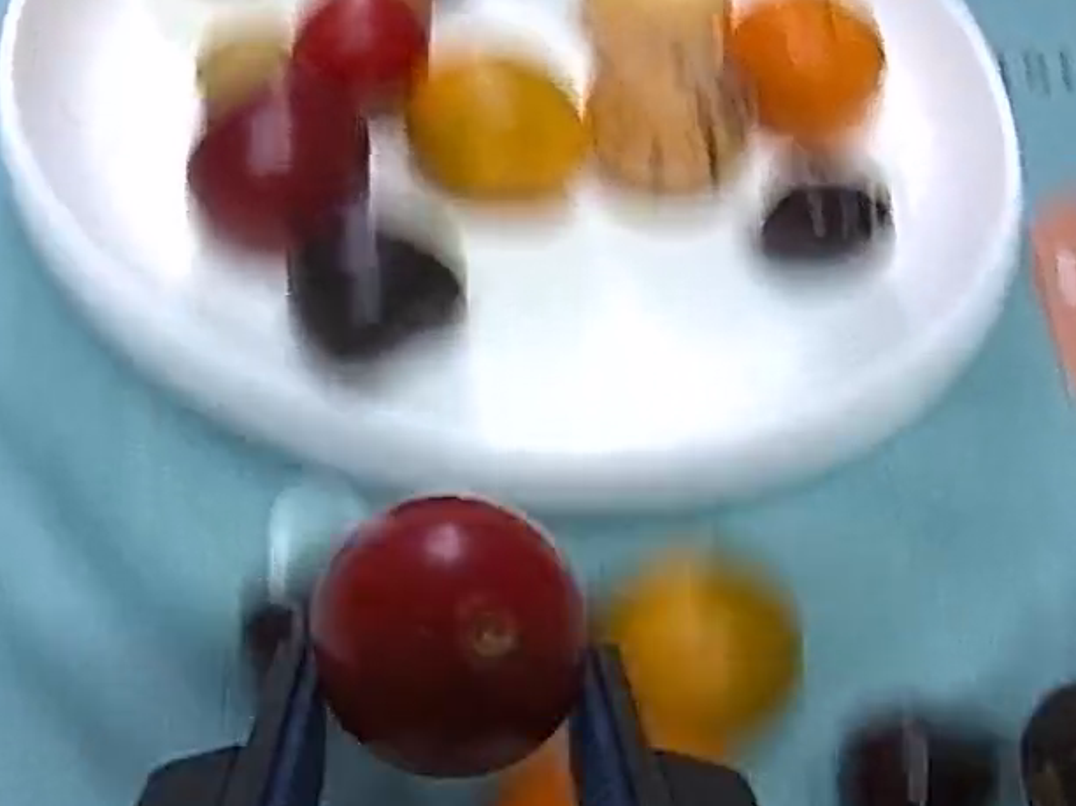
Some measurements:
Is the red tomato at pixel (446, 618) too wide to fit between gripper fingers opened all the way to 0.012 m? Yes.
In camera depth, does carrying the white plate at pixel (632, 357) to the red tomato at pixel (446, 618) take it farther from the lens or closer to the lens? Closer.
Which is it for the orange at pixel (808, 48) to reach the red tomato at pixel (446, 618): farther from the camera, or closer to it? Closer.
